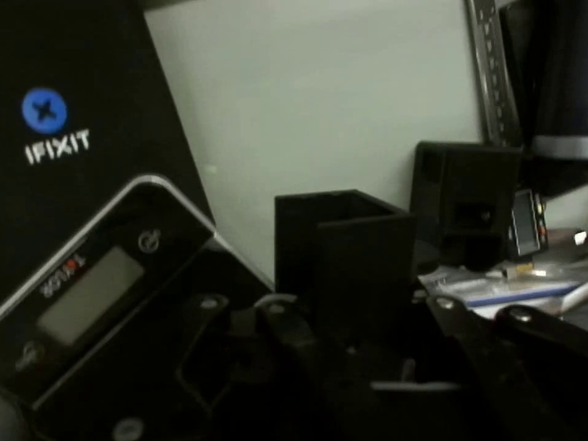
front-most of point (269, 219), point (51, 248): point (51, 248)
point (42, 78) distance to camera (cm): 22
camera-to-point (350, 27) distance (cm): 27
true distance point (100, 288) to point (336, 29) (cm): 20
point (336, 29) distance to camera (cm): 27
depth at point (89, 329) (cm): 25
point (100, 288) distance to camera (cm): 25
